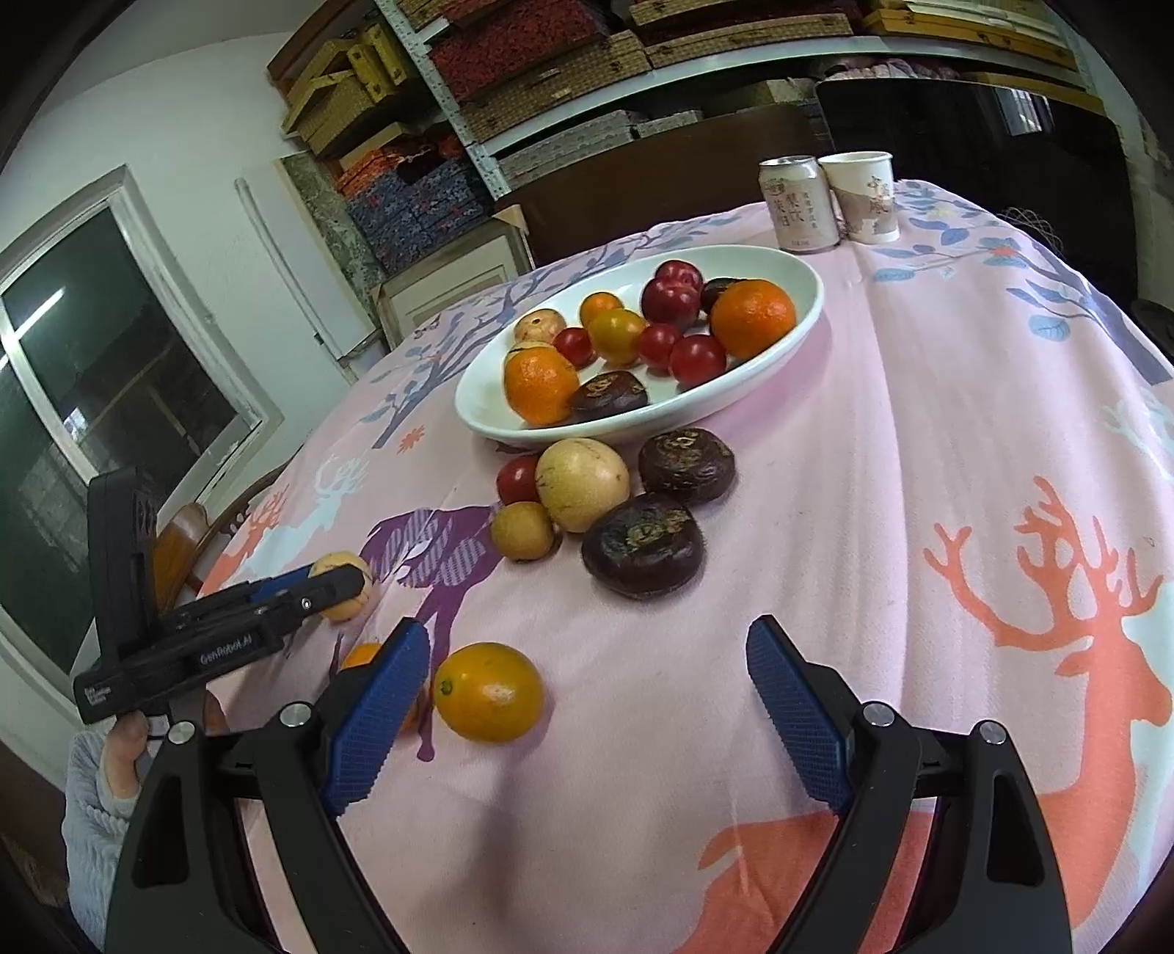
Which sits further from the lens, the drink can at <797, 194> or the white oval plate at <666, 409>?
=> The drink can.
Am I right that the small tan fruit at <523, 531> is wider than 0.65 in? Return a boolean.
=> True
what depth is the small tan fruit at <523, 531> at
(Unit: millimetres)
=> 199 mm.
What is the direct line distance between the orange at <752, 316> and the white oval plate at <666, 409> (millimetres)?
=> 70 mm.
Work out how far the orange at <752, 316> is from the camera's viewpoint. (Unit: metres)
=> 0.198 m.
